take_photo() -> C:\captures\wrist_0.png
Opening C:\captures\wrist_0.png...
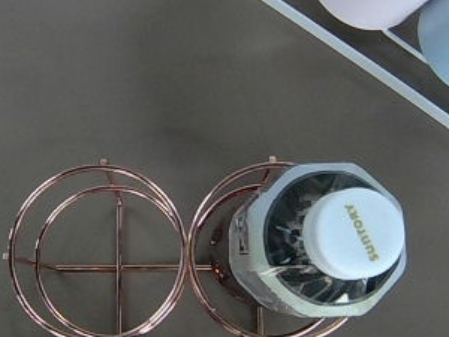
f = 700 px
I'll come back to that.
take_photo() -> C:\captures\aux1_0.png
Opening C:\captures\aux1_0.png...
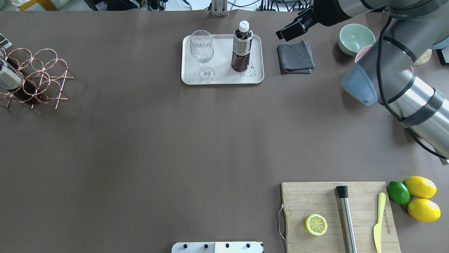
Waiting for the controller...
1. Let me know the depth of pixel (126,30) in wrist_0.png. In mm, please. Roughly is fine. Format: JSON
{"result_mm": 474}
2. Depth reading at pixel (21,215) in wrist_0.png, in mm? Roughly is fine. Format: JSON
{"result_mm": 436}
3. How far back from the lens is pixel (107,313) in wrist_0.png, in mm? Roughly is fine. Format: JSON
{"result_mm": 430}
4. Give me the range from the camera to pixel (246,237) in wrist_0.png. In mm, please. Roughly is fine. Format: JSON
{"result_mm": 296}
